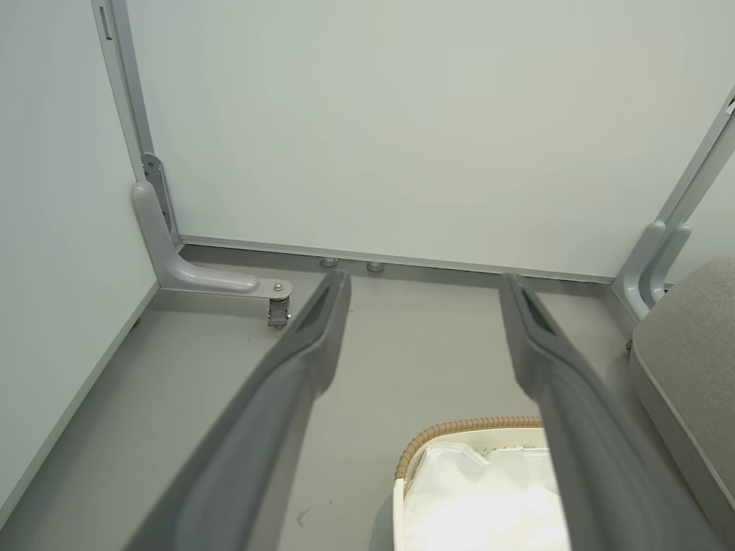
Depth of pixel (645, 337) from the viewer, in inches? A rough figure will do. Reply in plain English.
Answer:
Roughly 22 inches from the viewpoint.
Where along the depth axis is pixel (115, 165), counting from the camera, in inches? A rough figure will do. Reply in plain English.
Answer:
Roughly 20 inches from the viewpoint.
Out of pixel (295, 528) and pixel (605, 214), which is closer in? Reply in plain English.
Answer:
Should be pixel (295, 528).
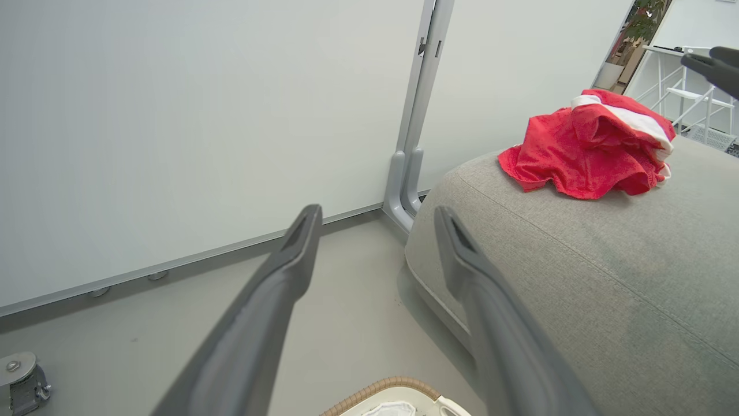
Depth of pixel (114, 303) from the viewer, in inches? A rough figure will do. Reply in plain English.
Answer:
Roughly 21 inches from the viewpoint.
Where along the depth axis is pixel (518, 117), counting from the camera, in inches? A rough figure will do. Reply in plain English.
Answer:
Roughly 38 inches from the viewpoint.
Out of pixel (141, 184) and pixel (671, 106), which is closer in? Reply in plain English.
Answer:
Should be pixel (141, 184).
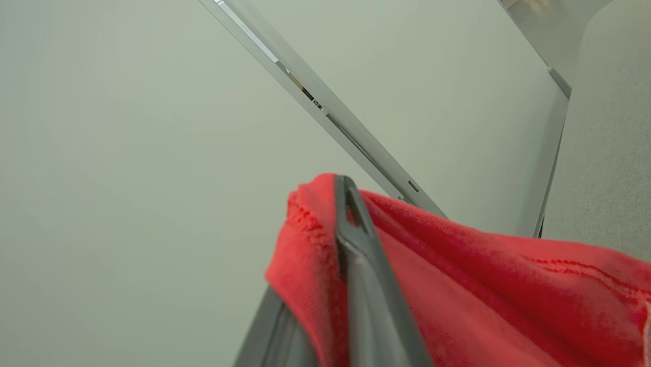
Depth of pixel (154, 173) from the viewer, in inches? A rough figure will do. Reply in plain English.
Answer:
Roughly 19 inches from the viewpoint.
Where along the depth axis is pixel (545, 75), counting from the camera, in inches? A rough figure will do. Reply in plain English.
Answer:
Roughly 47 inches from the viewpoint.
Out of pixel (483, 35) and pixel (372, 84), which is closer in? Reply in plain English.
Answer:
Should be pixel (372, 84).
